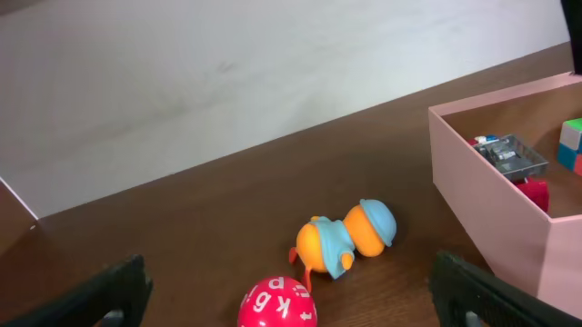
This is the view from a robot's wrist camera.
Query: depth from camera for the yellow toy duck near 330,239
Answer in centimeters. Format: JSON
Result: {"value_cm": 28.5}
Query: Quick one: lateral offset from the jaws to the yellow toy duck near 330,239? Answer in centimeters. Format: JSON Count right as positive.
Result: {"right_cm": 3.7}
